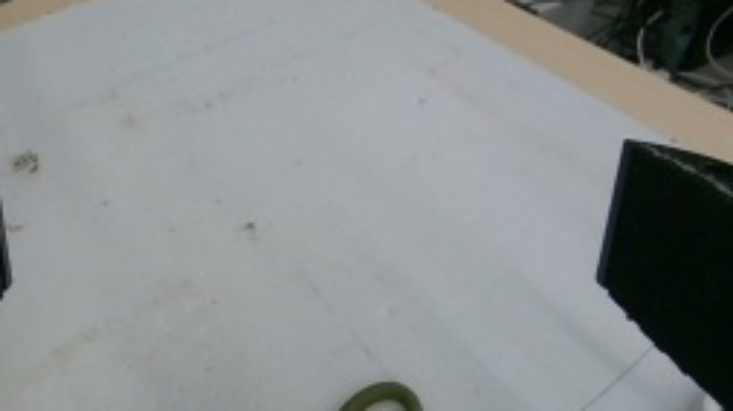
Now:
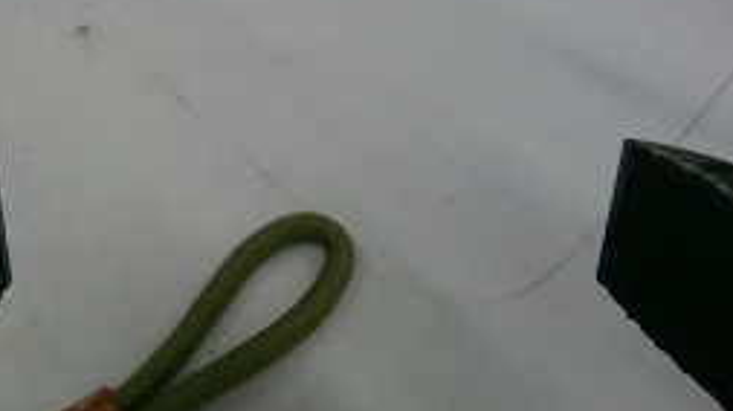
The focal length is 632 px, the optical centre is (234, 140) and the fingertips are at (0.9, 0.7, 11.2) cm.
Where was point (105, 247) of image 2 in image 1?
[267, 379]
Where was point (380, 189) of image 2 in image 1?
[438, 376]
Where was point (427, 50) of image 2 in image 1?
[472, 292]
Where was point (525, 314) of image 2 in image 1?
out of view
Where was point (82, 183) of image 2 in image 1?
[251, 334]
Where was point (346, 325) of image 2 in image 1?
out of view
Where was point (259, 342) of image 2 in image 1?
out of view
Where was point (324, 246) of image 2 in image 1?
[404, 405]
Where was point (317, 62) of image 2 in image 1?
[403, 284]
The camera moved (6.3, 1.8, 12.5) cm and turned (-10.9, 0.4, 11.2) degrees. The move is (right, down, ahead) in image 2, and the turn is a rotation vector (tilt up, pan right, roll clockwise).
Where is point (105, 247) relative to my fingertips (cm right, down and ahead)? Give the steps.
In image 1: (267, 379)
Lens distortion: small
Corrected for the turn = (267, 379) rotated by (10.9, -0.4, -11.2) degrees = (293, 240)
Parallax in x = 293 - 105 = 188 px
Pixels from centre = 293 - 234 = 59 px
Depth = (focal length × move right - pixels from centre × move ahead) / parallax = (632 × 6.3 - 59 × 12.5) / 188 = (3981.6 - 737.5) / 188 = 3244.1 / 188 = 17.3 cm
Right of the camera = (x - centre x) × depth / focal length = (105 - 234) × 17.3 / 632 = -3.5 cm
Down from the camera = (y - centre y) × depth / focal length = (247 - 140) × 17.3 / 632 = 2.9 cm
Offset = (right, down, depth) - fingertips = (-3.5, 2.9, 17.3) - (0.9, 0.7, 11.2) = (-4.4, 2.2, 6.1) cm
Is that point where the fingertips would close? no
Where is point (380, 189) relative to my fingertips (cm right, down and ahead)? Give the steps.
In image 1: (438, 376)
Lens distortion: small
Corrected for the turn = (438, 376) rotated by (10.9, -0.4, -11.2) degrees = (453, 206)
Parallax in x = 453 - 380 = 73 px
Pixels from centre = 453 - 234 = 219 px
Depth = (focal length × move right - pixels from centre × move ahead) / parallax = (632 × 6.3 - 219 × 12.5) / 73 = (3981.6 - 2737.5) / 73 = 1244.1 / 73 = 17.0 cm
Right of the camera = (x - centre x) × depth / focal length = (380 - 234) × 17.0 / 632 = 3.9 cm
Down from the camera = (y - centre y) × depth / focal length = (189 - 140) × 17.0 / 632 = 1.3 cm
Offset = (right, down, depth) - fingertips = (3.9, 1.3, 17.0) - (0.9, 0.7, 11.2) = (3.0, 0.6, 5.8) cm
Is that point where the fingertips would close? no
